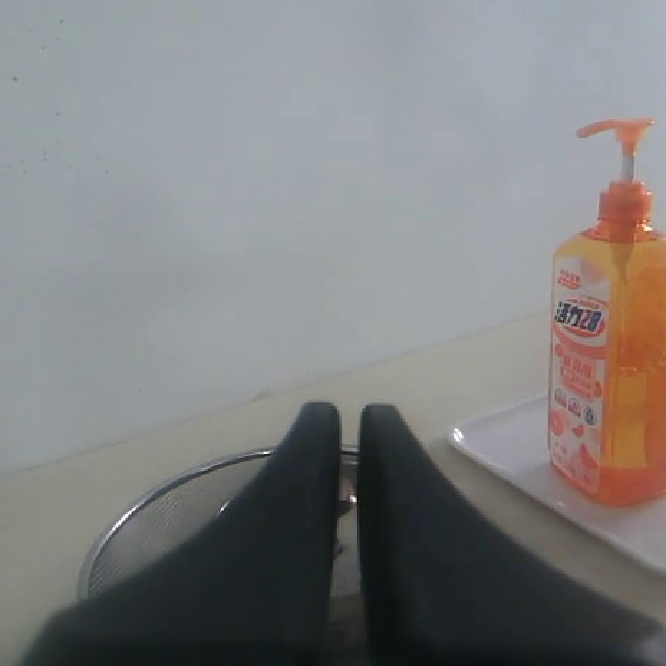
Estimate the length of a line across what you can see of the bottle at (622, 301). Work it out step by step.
Physical span ~ 27.8 cm
Endpoints: (614, 507), (631, 119)
Apparent span = sqrt((631 - 614)**2 + (507 - 119)**2) = 388 px
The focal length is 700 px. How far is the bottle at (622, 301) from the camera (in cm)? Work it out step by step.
Distance from the camera = focal length * physical span / apparent span = 700 * 27.8 / 388 = 50.2 cm
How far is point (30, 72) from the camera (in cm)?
55.8
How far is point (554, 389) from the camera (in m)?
0.532
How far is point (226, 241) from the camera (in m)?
0.668
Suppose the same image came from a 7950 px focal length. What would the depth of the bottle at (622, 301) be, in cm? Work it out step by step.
Distance from the camera = focal length * physical span / apparent span = 7950 * 27.8 / 388 = 569.6 cm
